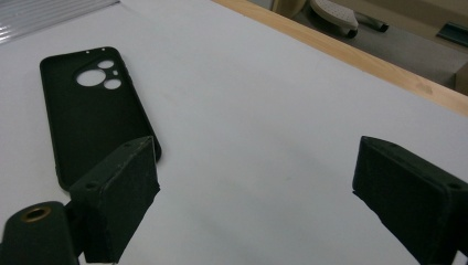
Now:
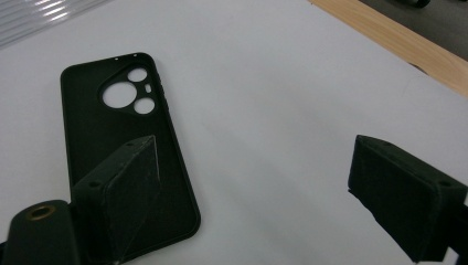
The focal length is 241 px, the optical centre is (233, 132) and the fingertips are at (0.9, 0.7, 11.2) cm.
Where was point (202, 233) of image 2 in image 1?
[164, 161]
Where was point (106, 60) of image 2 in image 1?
[79, 52]
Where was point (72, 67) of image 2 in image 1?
[49, 58]
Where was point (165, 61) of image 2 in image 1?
[128, 55]
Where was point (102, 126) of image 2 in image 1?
[77, 98]
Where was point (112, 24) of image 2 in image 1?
[82, 31]
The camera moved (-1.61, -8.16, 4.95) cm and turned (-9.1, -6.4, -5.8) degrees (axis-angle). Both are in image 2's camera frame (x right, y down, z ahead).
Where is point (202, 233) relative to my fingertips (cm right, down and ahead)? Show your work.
In image 1: (164, 161)
Lens distortion: small
Corrected for the turn = (164, 161) rotated by (9.1, 6.4, 5.8) degrees = (192, 117)
Parallax in y = 117 - 233 = -116 px
Pixels from centre = 117 - 132 = -15 px
Depth = (focal length × move down - pixels from centre × move ahead) / parallax = (241 × (-8.16) - (-15) × 4.95) / (-116) = (-1966.56 - (-74.25)) / (-116) = -1892.31 / (-116) = 16.3 cm
Right of the camera = (x - centre x) × depth / focal length = (202 - 233) × 16.3 / 241 = -2.1 cm
Down from the camera = (y - centre y) × depth / focal length = (233 - 132) × 16.3 / 241 = 6.8 cm
From the fingertips = (right, down, depth) - fingertips = (-2.1, 6.8, 16.3) - (0.9, 0.7, 11.2) = (-3.0, 6.1, 5.1) cm
Between the fingers? no
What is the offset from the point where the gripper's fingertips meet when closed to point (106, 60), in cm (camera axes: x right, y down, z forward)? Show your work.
In image 1: (79, 52)
Lens distortion: small
Corrected for the turn = (79, 52) rotated by (9.1, 6.4, 5.8) degrees = (116, -1)
Parallax in y = -1 - 60 = -61 px
Pixels from centre = -1 - 132 = -133 px
Depth = (focal length × move down - pixels from centre × move ahead) / parallax = (241 × (-8.16) - (-133) × 4.95) / (-61) = (-1966.56 - (-658.35)) / (-61) = -1308.21 / (-61) = 21.4 cm
Right of the camera = (x - centre x) × depth / focal length = (106 - 233) × 21.4 / 241 = -11.3 cm
Down from the camera = (y - centre y) × depth / focal length = (60 - 132) × 21.4 / 241 = -6.4 cm
From the fingertips = (right, down, depth) - fingertips = (-11.3, -6.4, 21.4) - (0.9, 0.7, 11.2) = (-12.2, -7.1, 10.2) cm
Between the fingers? no
